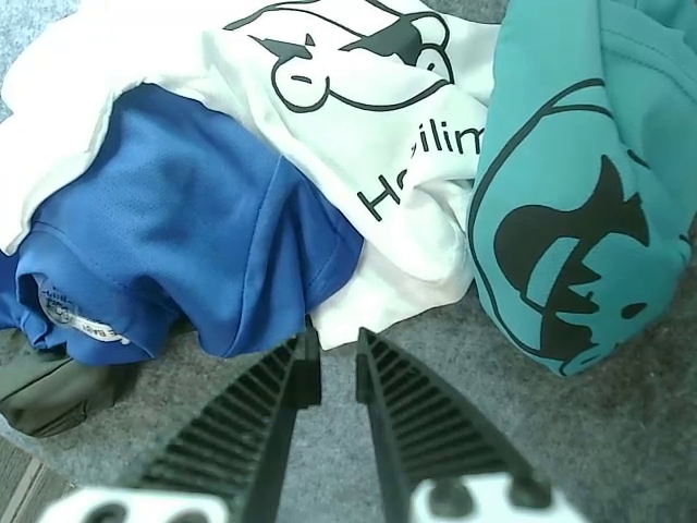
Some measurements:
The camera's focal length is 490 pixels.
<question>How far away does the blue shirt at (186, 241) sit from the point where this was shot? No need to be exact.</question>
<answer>It's roughly 21 centimetres from the lens.</answer>
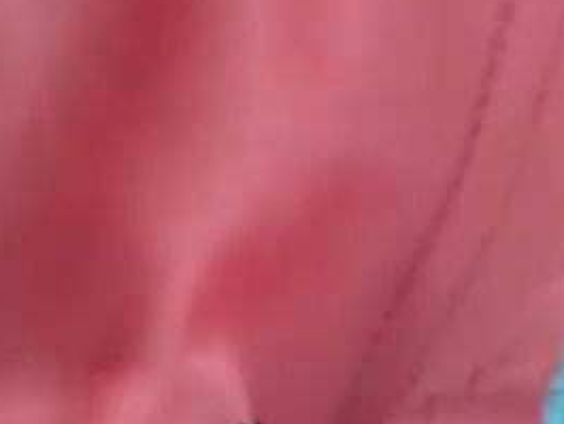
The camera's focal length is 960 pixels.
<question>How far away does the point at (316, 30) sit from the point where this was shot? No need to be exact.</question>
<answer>It's roughly 10 centimetres from the lens.</answer>
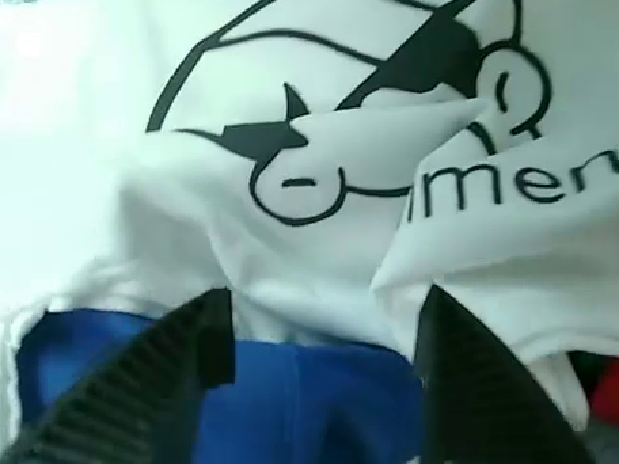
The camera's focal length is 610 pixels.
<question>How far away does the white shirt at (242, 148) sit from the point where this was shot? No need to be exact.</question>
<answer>It's roughly 17 centimetres from the lens.</answer>
